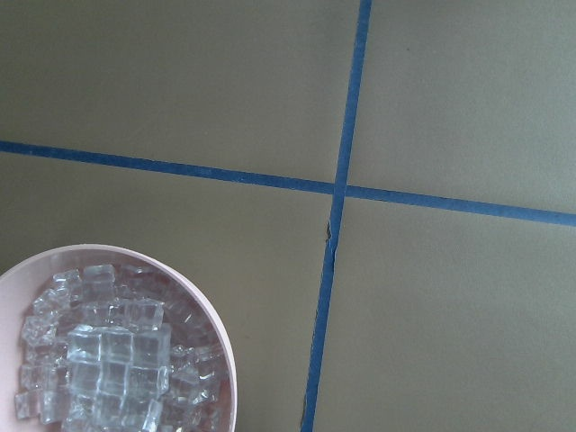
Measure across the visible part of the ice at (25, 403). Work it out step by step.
Physical span ≈ 2.0 cm
Opposite edges: (15, 405), (40, 402)
Span in pixels = √((40 - 15)² + (405 - 402)²) = 25 px
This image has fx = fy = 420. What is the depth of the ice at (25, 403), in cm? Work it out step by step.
Depth = focal length · physical span / span in pixels = 420 · 2.0 / 25 = 33.6 cm
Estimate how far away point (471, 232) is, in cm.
36.0
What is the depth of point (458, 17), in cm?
37.0
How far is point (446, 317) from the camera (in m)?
0.358
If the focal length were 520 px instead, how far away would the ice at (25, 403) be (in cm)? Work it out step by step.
Depth = focal length · physical span / span in pixels = 520 · 2.0 / 25 = 41.6 cm
